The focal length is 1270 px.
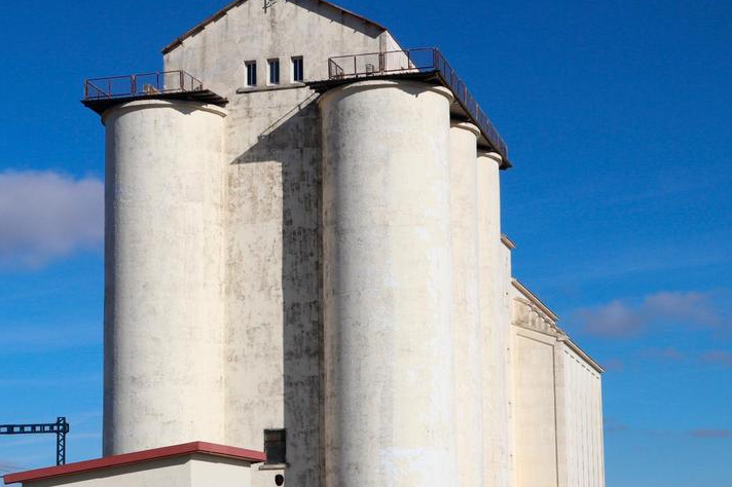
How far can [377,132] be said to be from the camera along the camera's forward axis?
4537 centimetres

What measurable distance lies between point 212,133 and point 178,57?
13.6ft

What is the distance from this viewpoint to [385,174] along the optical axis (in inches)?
1773

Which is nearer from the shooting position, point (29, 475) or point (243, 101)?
point (29, 475)

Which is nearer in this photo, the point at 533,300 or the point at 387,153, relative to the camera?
the point at 387,153

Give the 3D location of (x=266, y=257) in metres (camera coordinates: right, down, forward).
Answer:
(-3.72, 0.52, 47.69)

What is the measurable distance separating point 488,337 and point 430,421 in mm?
11915

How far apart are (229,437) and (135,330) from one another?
5.38 metres

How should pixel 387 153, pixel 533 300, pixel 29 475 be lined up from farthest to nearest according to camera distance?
pixel 533 300 > pixel 387 153 > pixel 29 475

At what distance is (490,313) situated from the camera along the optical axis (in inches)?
2198

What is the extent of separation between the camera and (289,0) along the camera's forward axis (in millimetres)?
50062

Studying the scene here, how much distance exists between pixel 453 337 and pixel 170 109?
44.5ft

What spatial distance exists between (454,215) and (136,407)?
14.7 metres

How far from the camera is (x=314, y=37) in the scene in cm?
4953

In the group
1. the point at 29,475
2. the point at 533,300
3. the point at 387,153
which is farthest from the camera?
the point at 533,300

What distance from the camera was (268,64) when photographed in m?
49.7

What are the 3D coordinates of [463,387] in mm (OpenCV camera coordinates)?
(3684, 5484, 48447)

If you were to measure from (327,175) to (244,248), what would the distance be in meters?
4.49

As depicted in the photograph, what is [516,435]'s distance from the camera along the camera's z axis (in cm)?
7009

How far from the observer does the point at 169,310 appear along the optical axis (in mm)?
45494

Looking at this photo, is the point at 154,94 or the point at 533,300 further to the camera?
the point at 533,300

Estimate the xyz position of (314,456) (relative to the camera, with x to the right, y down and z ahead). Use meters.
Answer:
(-1.87, 7.69, 45.66)

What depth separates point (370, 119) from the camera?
4550 cm
